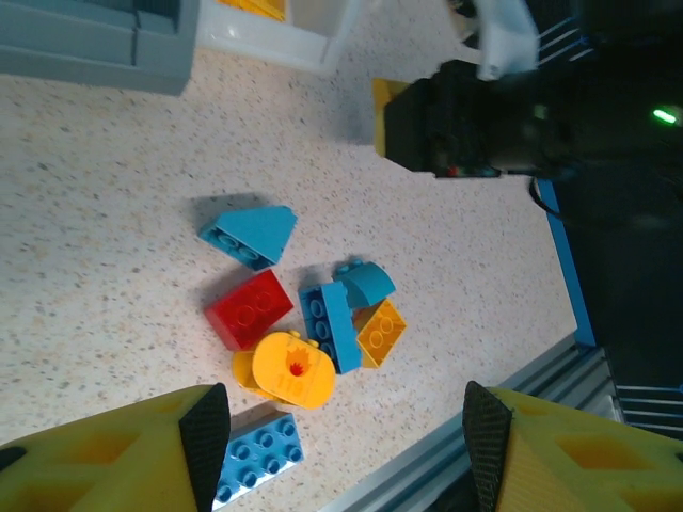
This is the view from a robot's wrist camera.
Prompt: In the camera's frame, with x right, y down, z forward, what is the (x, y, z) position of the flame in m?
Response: (-0.028, 0.065, 0.265)

